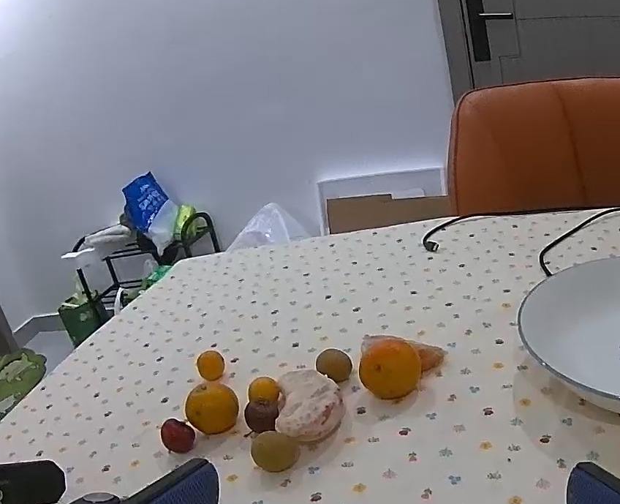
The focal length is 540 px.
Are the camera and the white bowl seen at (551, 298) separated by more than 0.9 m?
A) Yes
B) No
B) No
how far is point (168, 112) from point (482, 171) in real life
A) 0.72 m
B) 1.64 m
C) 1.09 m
B) 1.64 m
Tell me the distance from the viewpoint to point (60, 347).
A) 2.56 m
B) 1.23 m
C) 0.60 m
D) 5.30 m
A) 2.56 m
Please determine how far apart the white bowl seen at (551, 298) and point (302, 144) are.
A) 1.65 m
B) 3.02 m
A) 1.65 m
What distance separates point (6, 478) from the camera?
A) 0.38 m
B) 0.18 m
B) 0.18 m
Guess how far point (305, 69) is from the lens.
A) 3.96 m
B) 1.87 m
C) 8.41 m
B) 1.87 m
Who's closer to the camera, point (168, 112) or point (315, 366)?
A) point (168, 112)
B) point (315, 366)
B) point (315, 366)
